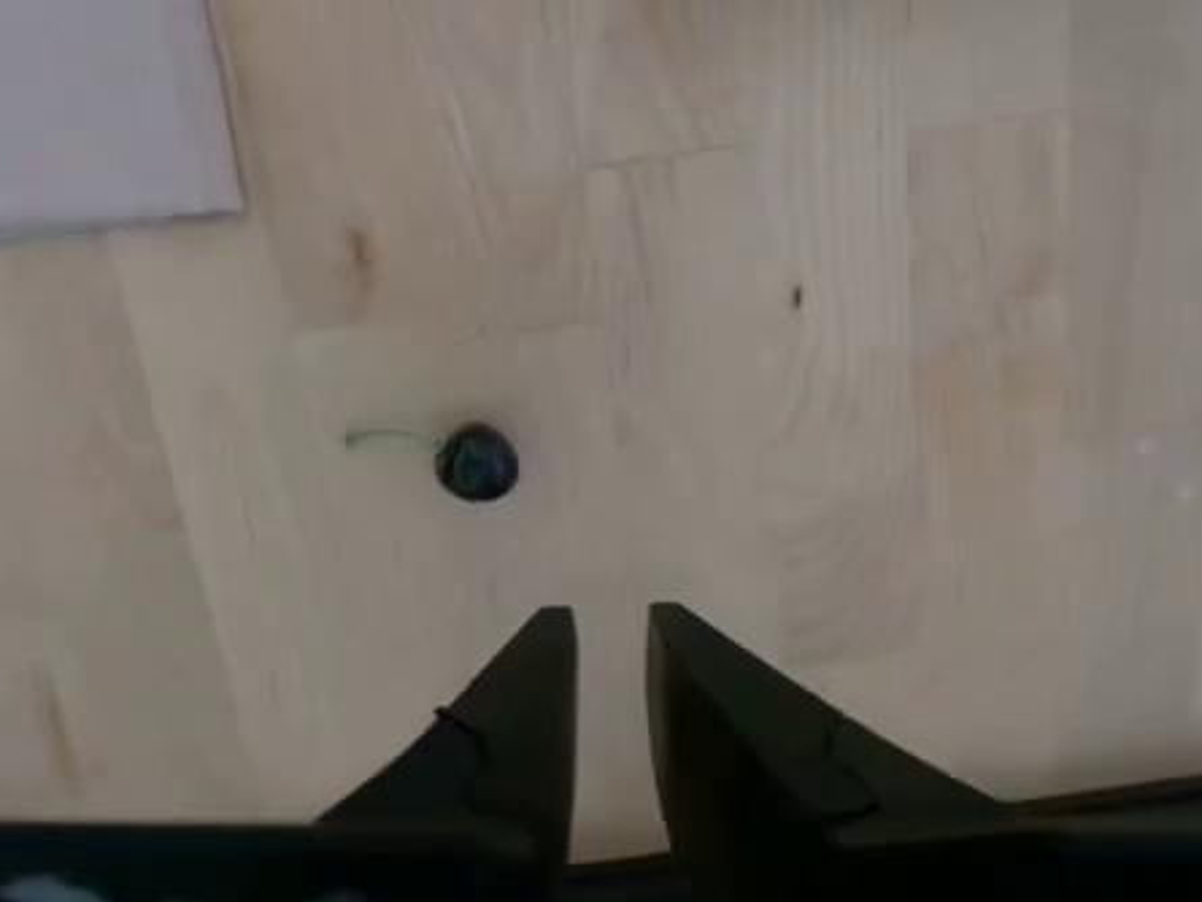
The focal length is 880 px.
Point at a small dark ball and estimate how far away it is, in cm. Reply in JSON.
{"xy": [479, 457], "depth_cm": 25.5}
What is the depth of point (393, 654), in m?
0.29
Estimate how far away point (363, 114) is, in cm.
24.4
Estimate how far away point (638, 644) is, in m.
0.29
